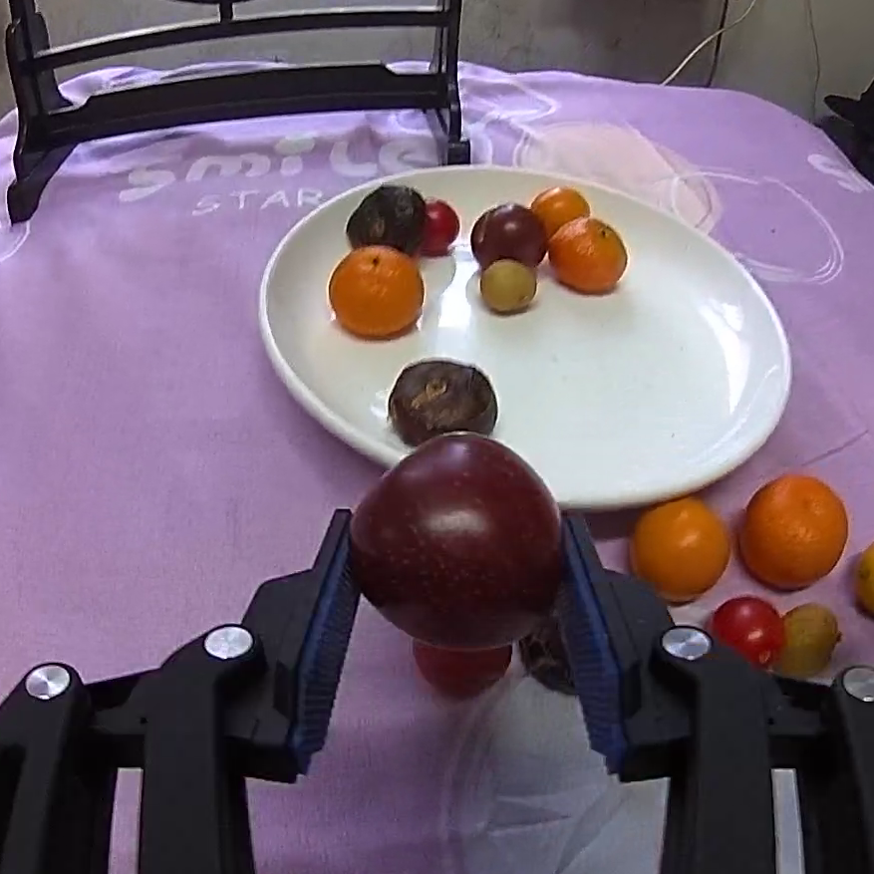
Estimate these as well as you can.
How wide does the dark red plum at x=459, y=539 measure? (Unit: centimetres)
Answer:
about 4cm
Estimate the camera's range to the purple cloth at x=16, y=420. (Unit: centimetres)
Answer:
about 24cm
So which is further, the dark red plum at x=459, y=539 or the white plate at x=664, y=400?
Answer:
the white plate
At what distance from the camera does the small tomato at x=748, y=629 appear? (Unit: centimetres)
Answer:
about 18cm
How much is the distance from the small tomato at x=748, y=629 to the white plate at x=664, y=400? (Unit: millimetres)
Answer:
about 124mm
